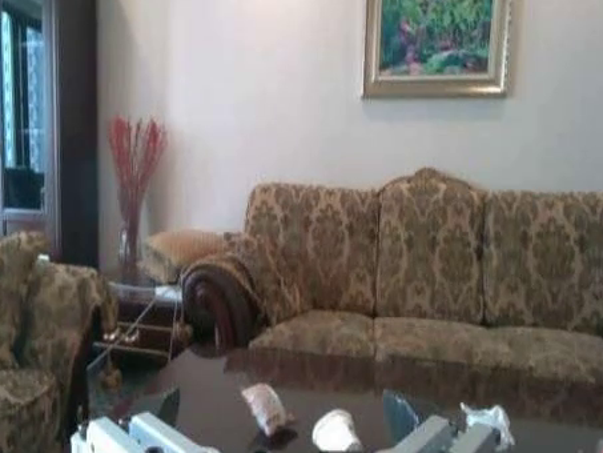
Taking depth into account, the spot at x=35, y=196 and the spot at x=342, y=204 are 1.94 meters apart.
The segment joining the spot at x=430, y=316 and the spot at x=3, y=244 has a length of 1.94 meters.
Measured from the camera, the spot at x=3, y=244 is 1.37 meters away.
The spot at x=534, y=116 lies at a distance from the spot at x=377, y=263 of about 1.11 meters.
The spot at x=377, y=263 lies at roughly 2.40 meters from the camera.
